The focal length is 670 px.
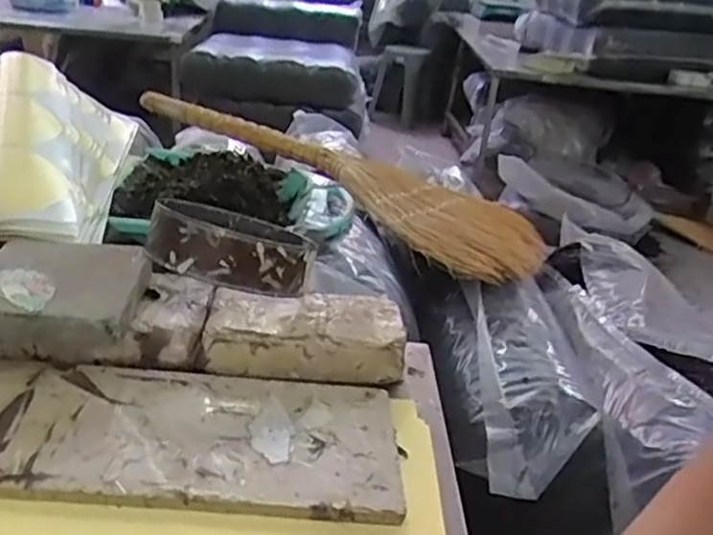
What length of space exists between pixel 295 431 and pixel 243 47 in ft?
8.08

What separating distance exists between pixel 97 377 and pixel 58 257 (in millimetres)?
135

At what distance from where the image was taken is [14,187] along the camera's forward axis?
0.81m

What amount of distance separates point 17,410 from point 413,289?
510 mm

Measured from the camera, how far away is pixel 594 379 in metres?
0.77

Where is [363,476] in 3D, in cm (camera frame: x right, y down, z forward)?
(0.6, 17.1, 55.4)

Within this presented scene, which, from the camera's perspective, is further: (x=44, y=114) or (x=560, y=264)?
(x=560, y=264)

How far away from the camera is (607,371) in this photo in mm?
772

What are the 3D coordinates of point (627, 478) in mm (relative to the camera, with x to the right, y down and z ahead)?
(256, 200, 650)

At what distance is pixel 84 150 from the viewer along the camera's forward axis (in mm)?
878

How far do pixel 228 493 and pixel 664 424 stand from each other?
0.41m

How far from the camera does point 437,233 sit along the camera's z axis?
0.92m

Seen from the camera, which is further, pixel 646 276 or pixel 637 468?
pixel 646 276

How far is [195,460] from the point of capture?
53.5cm

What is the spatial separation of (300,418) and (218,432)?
75 mm

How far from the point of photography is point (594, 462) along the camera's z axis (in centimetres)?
69.5

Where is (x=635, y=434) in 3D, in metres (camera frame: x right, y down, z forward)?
(0.266, 0.160, 0.656)

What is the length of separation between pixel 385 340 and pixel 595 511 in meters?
0.28

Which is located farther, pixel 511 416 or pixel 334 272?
pixel 334 272

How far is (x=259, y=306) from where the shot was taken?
0.68 m

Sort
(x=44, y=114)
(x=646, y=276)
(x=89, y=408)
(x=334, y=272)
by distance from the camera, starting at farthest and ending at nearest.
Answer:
(x=646, y=276), (x=44, y=114), (x=334, y=272), (x=89, y=408)

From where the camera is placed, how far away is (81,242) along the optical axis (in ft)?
2.34

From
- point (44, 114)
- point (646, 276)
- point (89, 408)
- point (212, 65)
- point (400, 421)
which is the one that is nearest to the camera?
point (89, 408)
